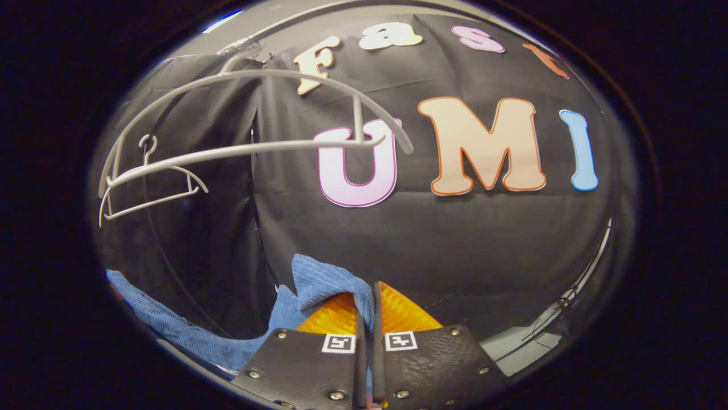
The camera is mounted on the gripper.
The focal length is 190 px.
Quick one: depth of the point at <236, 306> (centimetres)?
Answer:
60.1 cm.
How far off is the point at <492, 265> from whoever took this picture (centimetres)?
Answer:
41.9 cm.
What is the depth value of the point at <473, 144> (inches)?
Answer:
15.0 in.
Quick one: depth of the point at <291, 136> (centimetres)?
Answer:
64.8 cm.
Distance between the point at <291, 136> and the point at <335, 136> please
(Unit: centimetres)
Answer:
22.5 cm.
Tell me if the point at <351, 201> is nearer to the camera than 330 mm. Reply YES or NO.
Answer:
NO.
